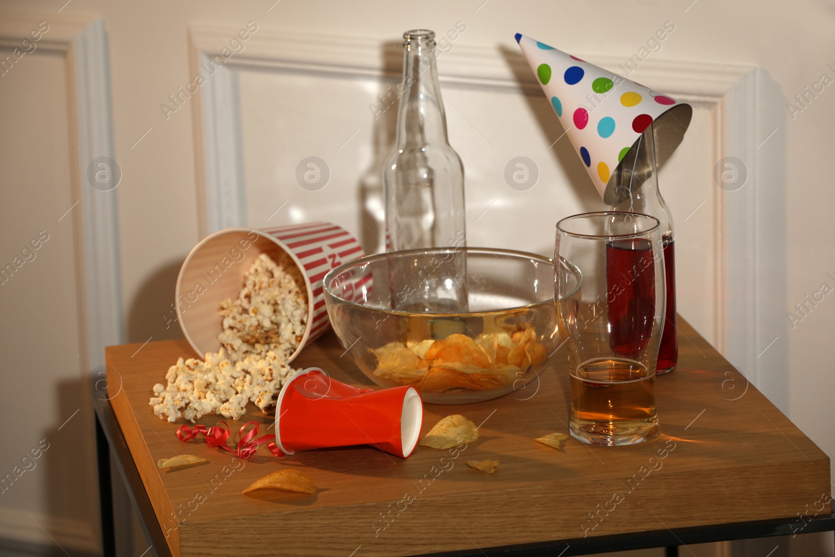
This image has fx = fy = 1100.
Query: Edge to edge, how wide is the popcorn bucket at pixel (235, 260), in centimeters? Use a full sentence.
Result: The physical width of the popcorn bucket at pixel (235, 260) comes out to 11.9 cm.
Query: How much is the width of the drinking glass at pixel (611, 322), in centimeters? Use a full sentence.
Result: The estimated width of the drinking glass at pixel (611, 322) is 6.9 cm.
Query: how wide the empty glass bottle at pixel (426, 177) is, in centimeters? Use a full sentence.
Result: A grasp on the empty glass bottle at pixel (426, 177) requires a jaw opening of about 6.9 cm.
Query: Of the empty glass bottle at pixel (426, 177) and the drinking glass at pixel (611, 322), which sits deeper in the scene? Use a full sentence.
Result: Comparing the drinking glass at pixel (611, 322) and the empty glass bottle at pixel (426, 177), the more distant object is the empty glass bottle.
